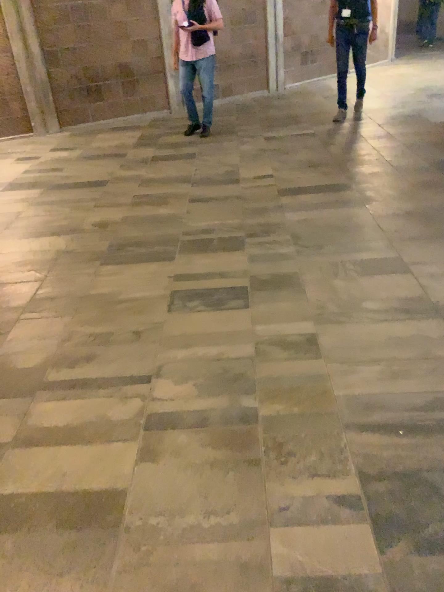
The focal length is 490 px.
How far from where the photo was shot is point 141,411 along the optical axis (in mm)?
1986

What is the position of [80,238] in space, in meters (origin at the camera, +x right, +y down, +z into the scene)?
(-1.03, -0.38, 3.61)

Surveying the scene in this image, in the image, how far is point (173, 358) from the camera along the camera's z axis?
228 centimetres

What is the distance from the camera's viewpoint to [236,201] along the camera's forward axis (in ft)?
13.2

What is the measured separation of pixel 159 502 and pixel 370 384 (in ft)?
3.13

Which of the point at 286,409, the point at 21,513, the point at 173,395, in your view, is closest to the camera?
the point at 21,513

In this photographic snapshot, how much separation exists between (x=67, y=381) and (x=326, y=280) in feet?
4.86

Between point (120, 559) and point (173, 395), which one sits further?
point (173, 395)

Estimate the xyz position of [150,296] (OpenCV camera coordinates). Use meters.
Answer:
(-0.40, 0.04, 2.80)

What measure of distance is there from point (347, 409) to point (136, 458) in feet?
2.67

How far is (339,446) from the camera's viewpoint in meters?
1.75

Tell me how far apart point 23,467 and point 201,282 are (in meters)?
1.43

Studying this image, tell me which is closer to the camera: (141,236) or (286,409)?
(286,409)

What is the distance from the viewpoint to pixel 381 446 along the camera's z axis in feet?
5.66

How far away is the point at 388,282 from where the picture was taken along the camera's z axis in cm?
271

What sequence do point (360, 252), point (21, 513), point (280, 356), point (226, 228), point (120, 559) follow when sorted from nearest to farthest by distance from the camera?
1. point (120, 559)
2. point (21, 513)
3. point (280, 356)
4. point (360, 252)
5. point (226, 228)

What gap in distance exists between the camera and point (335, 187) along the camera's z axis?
412cm

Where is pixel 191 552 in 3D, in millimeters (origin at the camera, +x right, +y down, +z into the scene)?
(-85, 773, 1448)

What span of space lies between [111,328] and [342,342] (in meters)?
1.16

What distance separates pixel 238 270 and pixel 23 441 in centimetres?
155

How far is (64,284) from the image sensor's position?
301cm

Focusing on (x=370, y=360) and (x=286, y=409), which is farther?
(x=370, y=360)

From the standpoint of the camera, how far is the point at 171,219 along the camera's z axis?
3.79m
